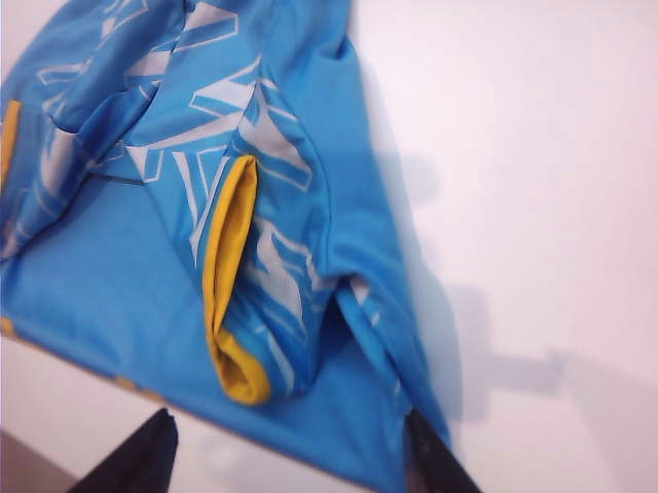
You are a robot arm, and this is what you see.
| jersey pixel | 135,267 |
